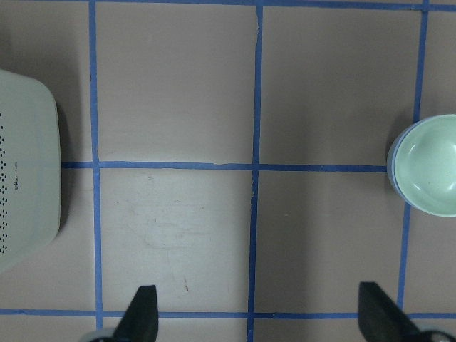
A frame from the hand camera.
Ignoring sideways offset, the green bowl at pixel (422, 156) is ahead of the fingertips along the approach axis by 13 inches.
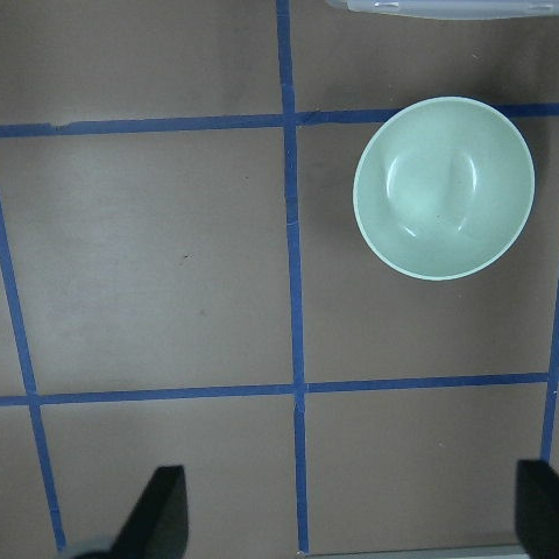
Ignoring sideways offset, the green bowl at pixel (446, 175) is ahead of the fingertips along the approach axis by 12 inches.
